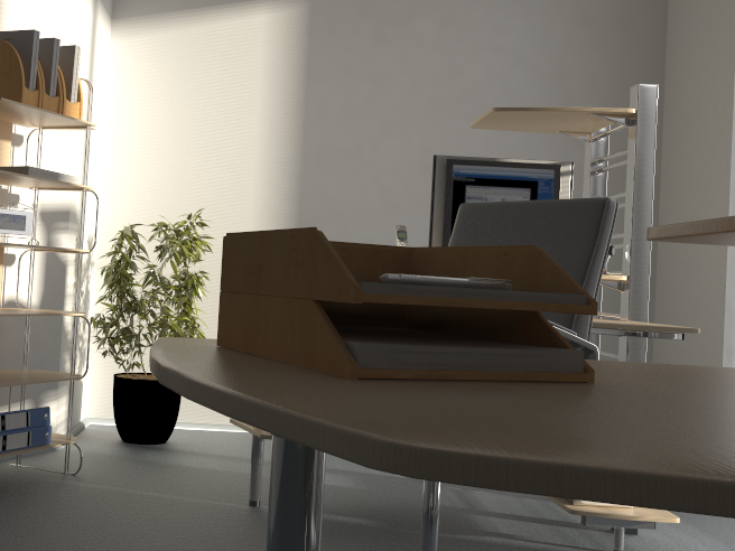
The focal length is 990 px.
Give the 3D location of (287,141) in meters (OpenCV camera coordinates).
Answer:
(-0.43, -0.71, 5.27)

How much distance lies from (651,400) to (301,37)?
4781 mm

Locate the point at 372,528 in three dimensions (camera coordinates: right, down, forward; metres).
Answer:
(0.01, 0.84, 3.34)

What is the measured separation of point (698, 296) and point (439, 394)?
457 cm

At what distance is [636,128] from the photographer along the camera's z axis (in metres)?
3.53

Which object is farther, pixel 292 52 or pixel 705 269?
pixel 292 52

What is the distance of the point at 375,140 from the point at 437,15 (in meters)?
0.76

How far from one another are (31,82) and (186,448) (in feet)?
6.16

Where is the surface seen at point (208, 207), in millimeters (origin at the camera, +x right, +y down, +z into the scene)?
(-841, -360, 5217)

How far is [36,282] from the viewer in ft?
13.7

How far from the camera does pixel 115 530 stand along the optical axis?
3062 mm

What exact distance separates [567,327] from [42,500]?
201 centimetres

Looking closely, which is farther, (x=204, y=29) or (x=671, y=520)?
(x=204, y=29)

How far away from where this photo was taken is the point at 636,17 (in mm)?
5482

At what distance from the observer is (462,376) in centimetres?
78

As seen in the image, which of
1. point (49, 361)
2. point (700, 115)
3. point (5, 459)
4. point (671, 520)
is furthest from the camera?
point (700, 115)

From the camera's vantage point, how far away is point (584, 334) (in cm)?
235

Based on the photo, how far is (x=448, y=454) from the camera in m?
0.45

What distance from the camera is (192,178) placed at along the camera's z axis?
5209 mm

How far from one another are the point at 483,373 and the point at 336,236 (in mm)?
4518

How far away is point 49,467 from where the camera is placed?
3.94 meters

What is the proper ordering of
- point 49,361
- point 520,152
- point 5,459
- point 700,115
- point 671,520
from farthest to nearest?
point 520,152 → point 700,115 → point 49,361 → point 5,459 → point 671,520

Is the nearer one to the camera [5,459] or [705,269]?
[5,459]
